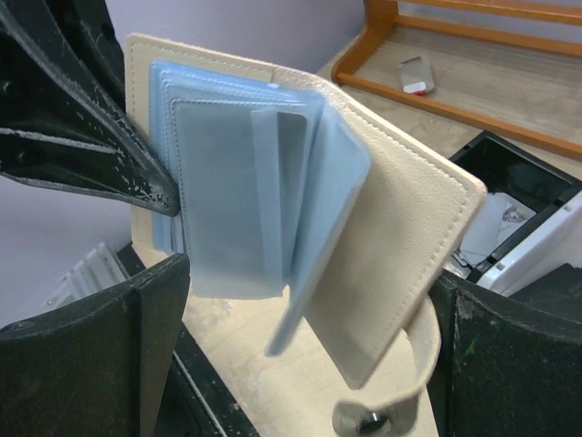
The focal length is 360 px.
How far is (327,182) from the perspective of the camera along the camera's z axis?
0.424 feet

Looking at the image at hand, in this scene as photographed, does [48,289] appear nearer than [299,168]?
No

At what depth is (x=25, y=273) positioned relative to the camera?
0.585 metres

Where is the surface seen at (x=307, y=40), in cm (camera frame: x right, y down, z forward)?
(2.1, -35.5, 69.0)

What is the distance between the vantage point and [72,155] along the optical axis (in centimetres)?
15.6

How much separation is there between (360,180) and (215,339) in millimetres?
432

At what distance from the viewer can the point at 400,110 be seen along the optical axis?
58.0 cm

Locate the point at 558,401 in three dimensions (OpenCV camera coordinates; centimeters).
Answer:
(4.6, 3.1, 6.2)

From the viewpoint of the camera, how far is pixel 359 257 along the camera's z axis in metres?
0.127

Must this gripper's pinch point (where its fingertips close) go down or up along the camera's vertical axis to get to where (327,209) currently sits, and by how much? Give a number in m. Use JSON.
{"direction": "up", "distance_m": 0.021}

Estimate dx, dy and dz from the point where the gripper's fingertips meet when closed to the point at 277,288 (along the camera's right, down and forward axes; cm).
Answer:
(-0.8, 1.6, 2.4)

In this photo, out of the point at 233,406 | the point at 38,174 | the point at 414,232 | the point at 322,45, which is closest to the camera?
the point at 414,232

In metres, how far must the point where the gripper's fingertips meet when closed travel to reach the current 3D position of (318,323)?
0.028

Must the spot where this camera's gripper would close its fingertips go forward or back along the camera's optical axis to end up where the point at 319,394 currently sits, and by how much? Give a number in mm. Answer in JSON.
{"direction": "forward", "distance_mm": 256}

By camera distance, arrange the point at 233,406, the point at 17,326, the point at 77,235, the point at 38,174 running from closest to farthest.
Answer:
the point at 17,326, the point at 38,174, the point at 233,406, the point at 77,235

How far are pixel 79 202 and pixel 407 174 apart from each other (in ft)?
2.012

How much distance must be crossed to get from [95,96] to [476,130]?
508mm

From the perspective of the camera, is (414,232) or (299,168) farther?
(299,168)

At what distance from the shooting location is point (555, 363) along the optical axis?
2.42 inches

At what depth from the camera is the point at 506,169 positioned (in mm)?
419

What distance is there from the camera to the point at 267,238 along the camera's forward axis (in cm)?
15.9

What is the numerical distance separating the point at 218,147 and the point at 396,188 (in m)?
0.069

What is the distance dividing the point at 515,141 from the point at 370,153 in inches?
18.27

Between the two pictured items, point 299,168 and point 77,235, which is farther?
point 77,235

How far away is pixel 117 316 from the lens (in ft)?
0.299

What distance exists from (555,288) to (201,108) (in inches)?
15.83

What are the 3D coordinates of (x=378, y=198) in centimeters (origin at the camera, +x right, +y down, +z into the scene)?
(2.7, -0.8, 11.7)
